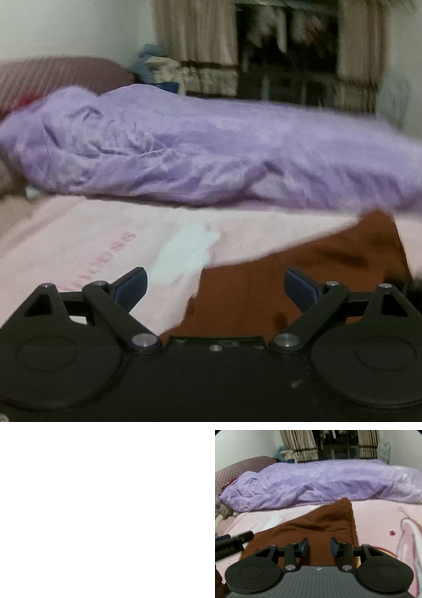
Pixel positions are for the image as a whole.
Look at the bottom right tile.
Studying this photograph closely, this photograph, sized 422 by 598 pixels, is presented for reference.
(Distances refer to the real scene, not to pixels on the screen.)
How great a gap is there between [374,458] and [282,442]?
2.358 metres

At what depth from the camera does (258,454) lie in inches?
55.13

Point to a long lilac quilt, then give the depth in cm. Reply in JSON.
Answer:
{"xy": [324, 481], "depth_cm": 45.0}

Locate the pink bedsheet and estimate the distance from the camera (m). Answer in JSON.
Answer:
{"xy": [376, 520], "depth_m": 0.285}

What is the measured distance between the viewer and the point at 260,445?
1359mm

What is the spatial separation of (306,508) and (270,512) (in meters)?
0.189

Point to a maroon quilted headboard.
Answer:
[241, 467]

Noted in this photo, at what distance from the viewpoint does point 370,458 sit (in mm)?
1715

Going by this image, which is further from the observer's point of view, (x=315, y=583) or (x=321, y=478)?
(x=321, y=478)

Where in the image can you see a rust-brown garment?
(318, 523)

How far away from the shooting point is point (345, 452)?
260.8 centimetres

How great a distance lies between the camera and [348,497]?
40.1cm

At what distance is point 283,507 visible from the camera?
0.444m

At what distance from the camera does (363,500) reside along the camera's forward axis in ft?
1.286

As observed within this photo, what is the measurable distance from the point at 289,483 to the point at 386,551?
2.022 feet

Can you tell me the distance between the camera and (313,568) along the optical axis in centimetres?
5.7

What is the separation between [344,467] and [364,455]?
1814 millimetres

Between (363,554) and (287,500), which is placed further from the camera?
(287,500)

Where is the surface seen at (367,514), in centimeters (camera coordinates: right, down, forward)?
(17.2, -0.7, 31.6)

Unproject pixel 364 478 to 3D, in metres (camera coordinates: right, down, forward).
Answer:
(0.215, -0.183, 0.402)

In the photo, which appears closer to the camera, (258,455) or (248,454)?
(248,454)
